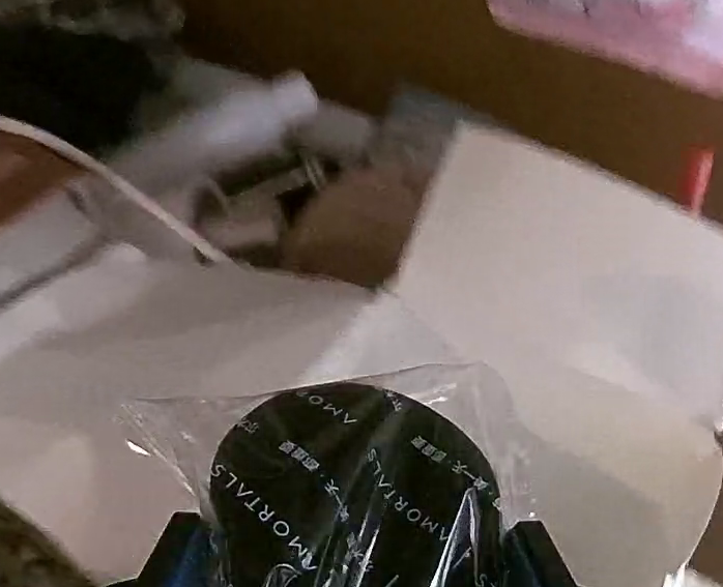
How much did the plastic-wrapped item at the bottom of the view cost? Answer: The photo doesn't show a price, so I can't tell what it cost.
what is distance of the surface at (63, 115) to the camera
Tell me briefly. Answer: Close to 36.7 cm.
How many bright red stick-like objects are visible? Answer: There is one bright red stick-like object.
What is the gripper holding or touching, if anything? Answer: It appears to be holding a round-topped black item with white lettering, wrapped in clear plastic.
Let me know the depth of the surface at (177, 305). Tell me briefly. Answer: 25.8 cm from the camera.
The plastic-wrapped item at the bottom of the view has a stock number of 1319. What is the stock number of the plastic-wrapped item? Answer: Its stock number is 1319.
What depth does the camera see the surface at (237, 166) at? Answer in a sentence. Answer: I'd estimate 44.2 cm.
which of the spot at pixel (557, 285) and the surface at (6, 263) does the camera see from farther away
Answer in a sentence. Answer: That's the surface at (6, 263).
